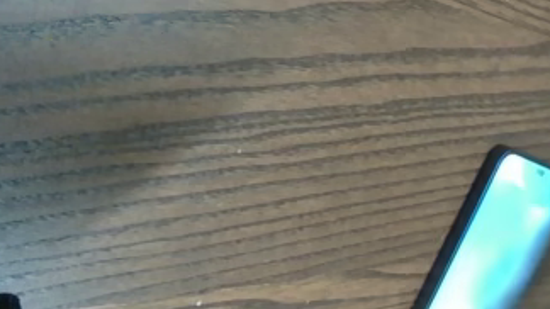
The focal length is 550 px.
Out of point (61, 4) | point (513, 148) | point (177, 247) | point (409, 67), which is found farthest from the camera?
point (513, 148)

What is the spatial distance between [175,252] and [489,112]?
0.520 ft

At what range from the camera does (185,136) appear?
16.8 cm

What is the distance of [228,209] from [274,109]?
37 millimetres

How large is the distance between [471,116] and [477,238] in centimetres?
6.9

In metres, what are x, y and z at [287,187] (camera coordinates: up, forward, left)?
(-0.012, 0.200, -0.005)

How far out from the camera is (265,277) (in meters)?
0.21

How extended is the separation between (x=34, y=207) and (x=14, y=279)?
22mm

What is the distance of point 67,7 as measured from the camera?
0.442 ft

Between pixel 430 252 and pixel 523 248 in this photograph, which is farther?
pixel 523 248

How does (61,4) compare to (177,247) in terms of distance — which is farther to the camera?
(177,247)

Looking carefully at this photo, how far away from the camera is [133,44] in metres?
0.15

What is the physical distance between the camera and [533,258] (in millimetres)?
318

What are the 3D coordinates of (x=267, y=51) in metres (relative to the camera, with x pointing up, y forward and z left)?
(0.032, 0.172, 0.002)

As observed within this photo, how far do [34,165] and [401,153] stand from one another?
0.463ft

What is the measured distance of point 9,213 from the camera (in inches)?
5.83

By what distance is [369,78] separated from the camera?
0.20 m

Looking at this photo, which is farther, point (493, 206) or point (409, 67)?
point (493, 206)

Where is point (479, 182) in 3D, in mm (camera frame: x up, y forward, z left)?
(-14, 268, -101)

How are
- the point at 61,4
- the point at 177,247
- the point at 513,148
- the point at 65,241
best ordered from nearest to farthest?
the point at 61,4
the point at 65,241
the point at 177,247
the point at 513,148

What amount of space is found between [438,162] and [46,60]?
171 millimetres

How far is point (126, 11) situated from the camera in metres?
0.14

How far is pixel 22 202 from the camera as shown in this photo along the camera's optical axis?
149 mm
